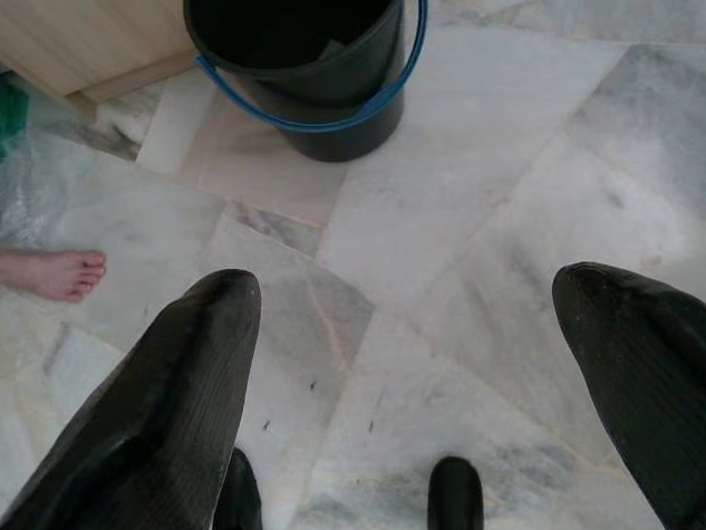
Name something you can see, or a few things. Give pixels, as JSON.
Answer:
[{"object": "bin", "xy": [303, 64]}]

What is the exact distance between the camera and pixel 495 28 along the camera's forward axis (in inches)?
29.85

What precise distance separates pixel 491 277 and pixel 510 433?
8.61 inches

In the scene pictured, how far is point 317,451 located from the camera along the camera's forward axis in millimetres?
657

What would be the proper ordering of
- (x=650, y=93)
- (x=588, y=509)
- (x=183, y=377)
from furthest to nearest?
1. (x=650, y=93)
2. (x=588, y=509)
3. (x=183, y=377)

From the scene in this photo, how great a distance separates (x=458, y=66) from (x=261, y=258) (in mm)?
465

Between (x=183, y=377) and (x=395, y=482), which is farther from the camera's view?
(x=395, y=482)

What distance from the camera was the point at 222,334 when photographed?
0.246ft

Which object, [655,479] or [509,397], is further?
[509,397]

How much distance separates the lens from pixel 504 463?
608 millimetres

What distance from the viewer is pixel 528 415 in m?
0.61

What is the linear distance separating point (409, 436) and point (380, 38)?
0.52 m

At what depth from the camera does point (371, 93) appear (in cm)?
57.5

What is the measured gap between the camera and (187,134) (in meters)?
0.85

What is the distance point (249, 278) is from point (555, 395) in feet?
2.04

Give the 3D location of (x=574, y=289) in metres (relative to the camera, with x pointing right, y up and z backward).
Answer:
(0.045, -0.005, -0.091)

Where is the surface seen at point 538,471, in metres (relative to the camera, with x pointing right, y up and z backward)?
(0.246, -0.274, -0.598)

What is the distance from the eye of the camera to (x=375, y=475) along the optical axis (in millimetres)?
635
